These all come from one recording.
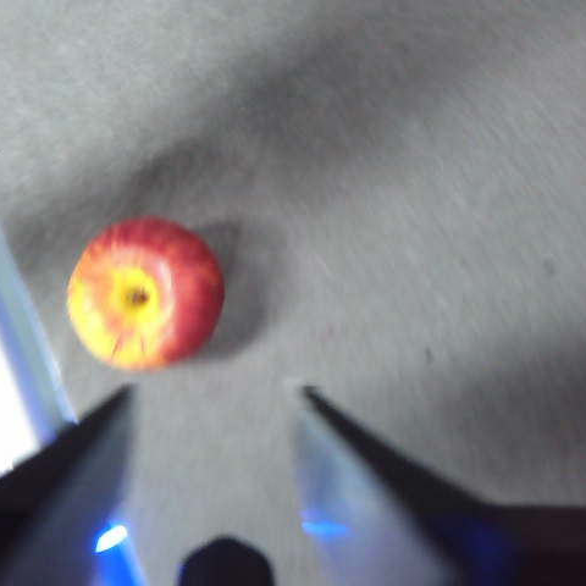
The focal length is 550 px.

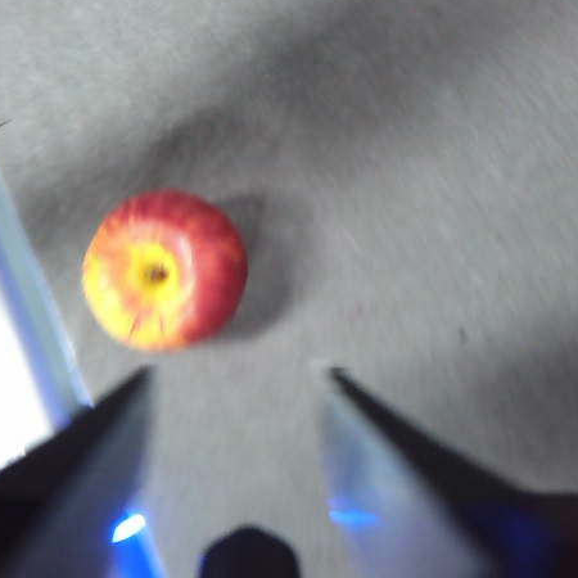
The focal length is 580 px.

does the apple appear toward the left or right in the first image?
left
